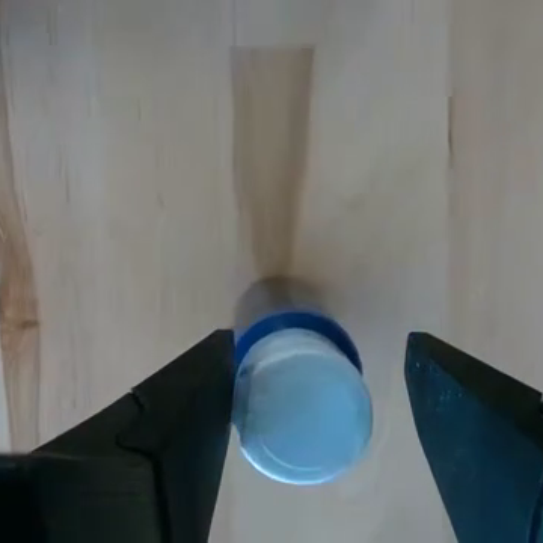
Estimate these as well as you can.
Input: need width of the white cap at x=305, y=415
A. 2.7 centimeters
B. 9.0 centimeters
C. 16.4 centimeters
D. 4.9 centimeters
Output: A.
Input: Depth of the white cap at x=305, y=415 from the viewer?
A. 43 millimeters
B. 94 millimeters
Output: B.
